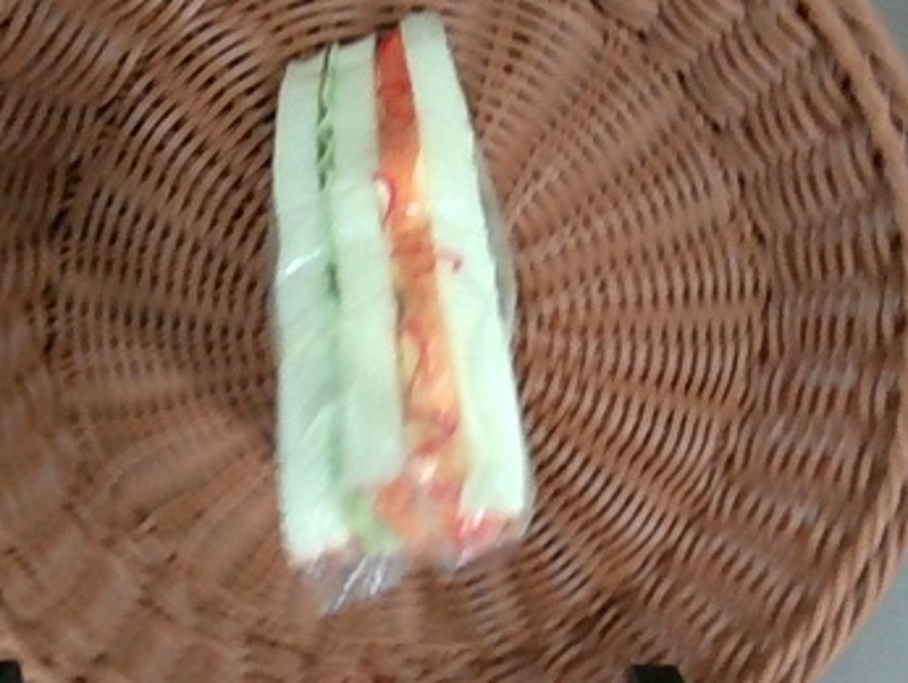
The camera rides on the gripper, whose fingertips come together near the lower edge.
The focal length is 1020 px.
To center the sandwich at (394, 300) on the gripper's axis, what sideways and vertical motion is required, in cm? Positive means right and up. (1.0, 5.3)
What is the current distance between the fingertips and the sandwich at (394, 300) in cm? 8.6
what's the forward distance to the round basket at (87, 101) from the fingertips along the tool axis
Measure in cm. 14.9
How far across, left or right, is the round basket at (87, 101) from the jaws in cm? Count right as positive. -8.0
